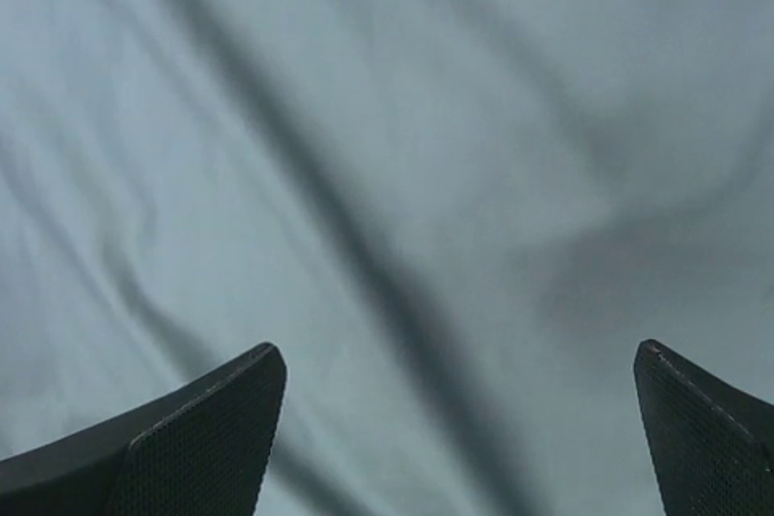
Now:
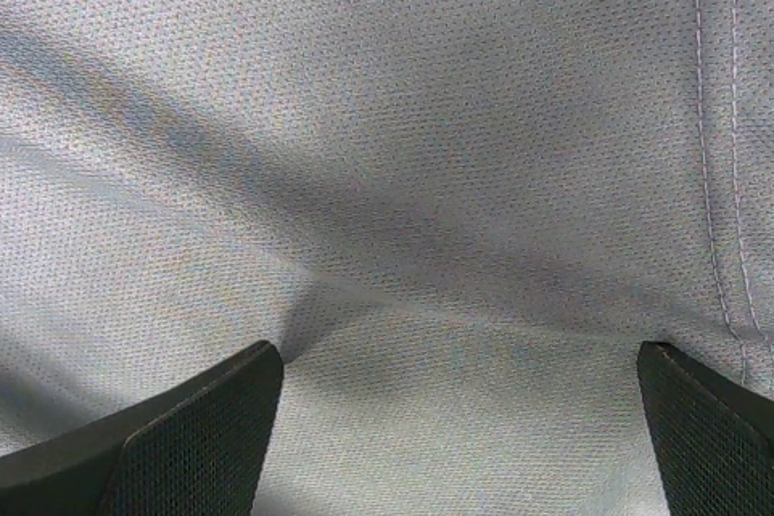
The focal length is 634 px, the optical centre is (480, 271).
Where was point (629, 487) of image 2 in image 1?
hidden
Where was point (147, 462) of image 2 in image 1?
on the gripper
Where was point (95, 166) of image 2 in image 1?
[469, 70]
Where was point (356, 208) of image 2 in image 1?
[620, 135]
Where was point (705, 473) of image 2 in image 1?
on the gripper
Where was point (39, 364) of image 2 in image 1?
[364, 195]
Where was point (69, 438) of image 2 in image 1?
on the gripper
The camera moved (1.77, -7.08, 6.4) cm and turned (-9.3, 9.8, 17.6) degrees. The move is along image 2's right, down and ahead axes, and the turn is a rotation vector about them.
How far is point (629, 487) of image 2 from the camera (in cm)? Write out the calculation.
In image 1: hidden, so can't triangulate
Depth by eye ~ 17.3 cm
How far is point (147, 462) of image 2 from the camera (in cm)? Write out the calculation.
In image 1: it moves with the camera, so can't triangulate
Depth by eye ~ 9.2 cm
